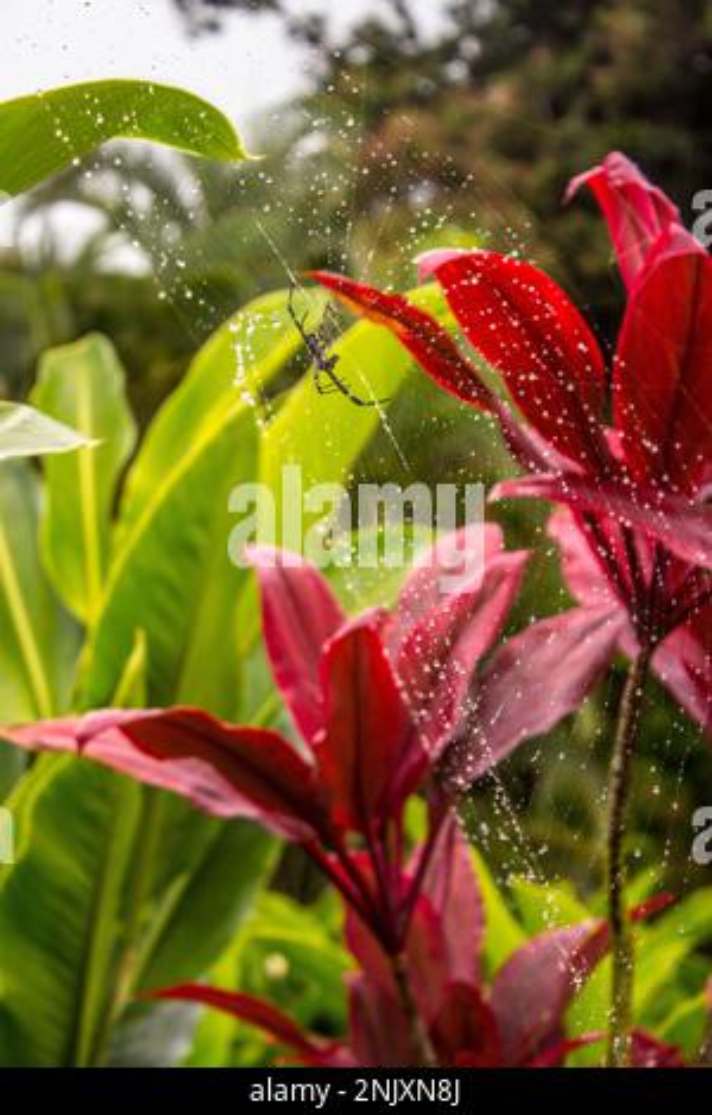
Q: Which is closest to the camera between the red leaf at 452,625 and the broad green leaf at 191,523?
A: red leaf
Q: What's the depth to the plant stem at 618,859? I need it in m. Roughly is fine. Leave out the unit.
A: 1.2
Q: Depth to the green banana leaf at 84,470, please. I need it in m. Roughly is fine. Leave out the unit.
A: 2.2
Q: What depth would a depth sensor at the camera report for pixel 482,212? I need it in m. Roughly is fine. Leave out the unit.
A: 1.1
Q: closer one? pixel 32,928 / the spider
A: spider
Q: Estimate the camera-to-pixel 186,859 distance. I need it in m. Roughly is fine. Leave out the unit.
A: 1.9
